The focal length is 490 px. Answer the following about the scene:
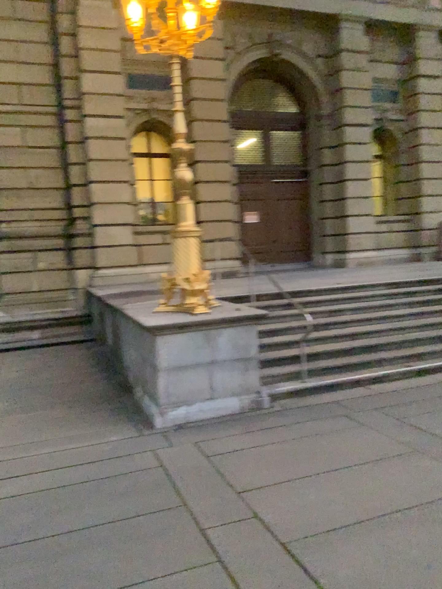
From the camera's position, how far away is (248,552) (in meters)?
2.95

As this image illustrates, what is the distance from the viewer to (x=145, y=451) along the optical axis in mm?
4570

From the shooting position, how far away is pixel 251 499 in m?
3.58

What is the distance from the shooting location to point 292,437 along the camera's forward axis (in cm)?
469

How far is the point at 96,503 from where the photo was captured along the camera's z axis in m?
3.62

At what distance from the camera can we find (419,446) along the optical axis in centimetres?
427

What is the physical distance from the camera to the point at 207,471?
13.4 ft

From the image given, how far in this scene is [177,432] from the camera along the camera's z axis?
499 centimetres

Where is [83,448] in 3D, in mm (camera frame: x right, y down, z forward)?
(-1309, 1534, 4676)

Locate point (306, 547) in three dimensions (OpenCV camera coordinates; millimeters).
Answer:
(519, 1565, 2953)

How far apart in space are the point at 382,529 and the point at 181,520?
131cm

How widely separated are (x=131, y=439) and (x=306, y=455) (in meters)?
1.74

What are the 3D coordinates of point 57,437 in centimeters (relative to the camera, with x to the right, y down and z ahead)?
(-165, 151, 497)

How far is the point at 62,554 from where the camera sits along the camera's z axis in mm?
3016
